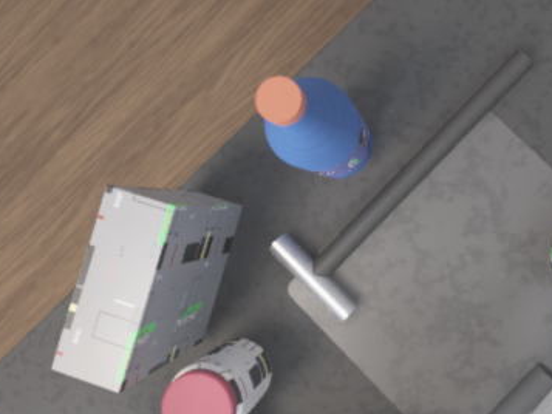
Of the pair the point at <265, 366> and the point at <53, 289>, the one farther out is the point at <53, 289>.
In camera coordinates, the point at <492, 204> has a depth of 0.666 m.
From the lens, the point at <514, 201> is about 0.660 m away.
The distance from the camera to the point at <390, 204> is 0.667 m.
